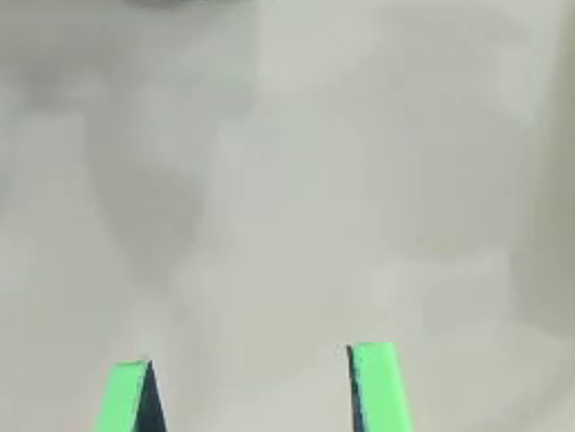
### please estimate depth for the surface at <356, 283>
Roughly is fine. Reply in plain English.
The z-distance from the camera to the surface at <356, 283> is 50 centimeters.

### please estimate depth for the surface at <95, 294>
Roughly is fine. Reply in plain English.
The z-distance from the camera to the surface at <95, 294> is 45 centimeters.

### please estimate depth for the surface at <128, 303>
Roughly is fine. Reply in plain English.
The z-distance from the camera to the surface at <128, 303> is 46 centimeters.

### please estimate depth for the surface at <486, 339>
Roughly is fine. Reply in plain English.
The z-distance from the camera to the surface at <486, 339> is 53 centimeters.

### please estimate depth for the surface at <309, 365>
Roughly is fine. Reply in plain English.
The z-distance from the camera to the surface at <309, 365> is 50 centimeters.

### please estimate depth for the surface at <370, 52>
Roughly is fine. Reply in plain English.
The z-distance from the camera to the surface at <370, 52> is 49 centimeters.

